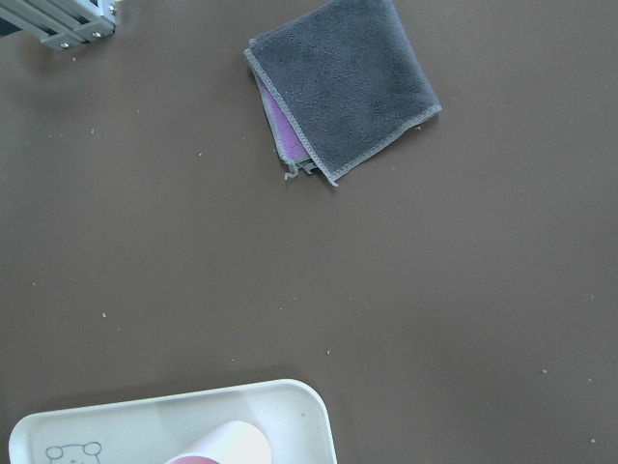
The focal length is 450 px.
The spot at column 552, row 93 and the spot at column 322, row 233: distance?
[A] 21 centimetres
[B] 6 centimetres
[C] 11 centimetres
A
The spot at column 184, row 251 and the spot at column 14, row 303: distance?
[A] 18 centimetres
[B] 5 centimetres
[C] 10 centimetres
A
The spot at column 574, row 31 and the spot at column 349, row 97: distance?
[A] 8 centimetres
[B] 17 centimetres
B
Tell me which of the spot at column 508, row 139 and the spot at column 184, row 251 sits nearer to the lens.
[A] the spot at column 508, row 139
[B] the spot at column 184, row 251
A
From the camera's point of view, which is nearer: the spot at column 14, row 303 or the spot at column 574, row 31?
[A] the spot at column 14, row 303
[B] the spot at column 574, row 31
B
